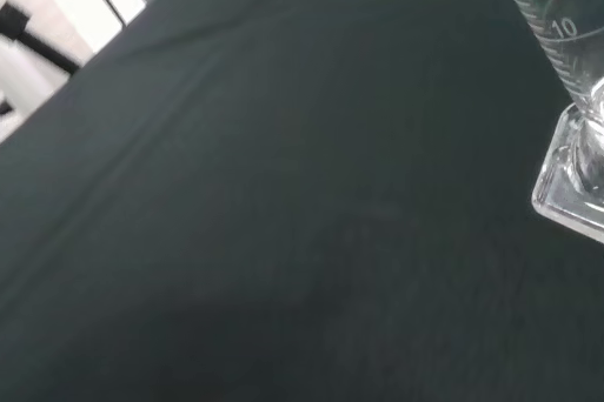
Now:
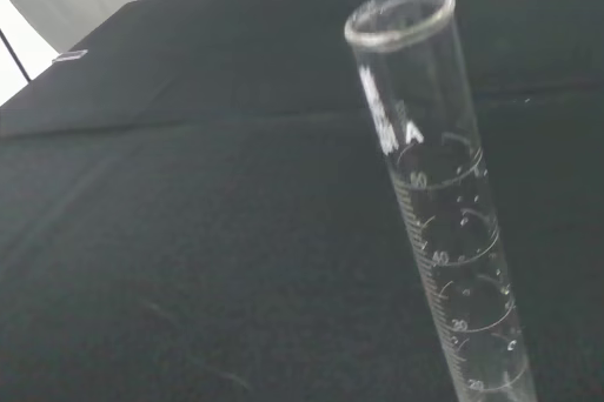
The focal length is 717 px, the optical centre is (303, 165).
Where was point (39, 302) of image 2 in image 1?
[161, 180]
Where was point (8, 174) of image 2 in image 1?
[126, 86]
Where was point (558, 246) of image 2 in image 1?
out of view
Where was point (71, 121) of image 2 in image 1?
[181, 32]
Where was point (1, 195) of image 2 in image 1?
[120, 104]
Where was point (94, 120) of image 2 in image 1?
[204, 25]
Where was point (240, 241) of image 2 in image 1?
[365, 87]
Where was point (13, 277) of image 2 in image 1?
[135, 166]
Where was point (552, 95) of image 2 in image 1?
out of view
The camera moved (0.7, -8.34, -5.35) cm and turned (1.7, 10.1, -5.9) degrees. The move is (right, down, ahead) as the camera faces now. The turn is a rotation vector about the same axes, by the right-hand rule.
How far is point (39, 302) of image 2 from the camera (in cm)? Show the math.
In image 1: (161, 180)
Lens distortion: small
Corrected for the turn = (161, 180) rotated by (-1.7, -10.1, 5.9) degrees = (21, 180)
Parallax in y = 180 − 302 = -122 px
Pixels from centre = 180 − 165 = 15 px
Depth = (focal length × move down − pixels from centre × move ahead) ÷ parallax = (717 × (-8.34) − 15 × (-5.35)) ÷ (-122) = (-5979.78 − (-80.25)) ÷ (-122) = -5899.53 ÷ (-122) = 48.4 cm
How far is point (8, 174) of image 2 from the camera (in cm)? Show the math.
In image 1: (126, 86)
Lens distortion: small
Corrected for the turn = (126, 86) rotated by (-1.7, -10.1, 5.9) degrees = (-6, 78)
Parallax in y = 78 − 174 = -96 px
Pixels from centre = 78 − 165 = -87 px
Depth = (focal length × move down − pixels from centre × move ahead) ÷ parallax = (717 × (-8.34) − (-87) × (-5.35)) ÷ (-96) = (-5979.78 − 465.45) ÷ (-96) = -6445.23 ÷ (-96) = 67.1 cm
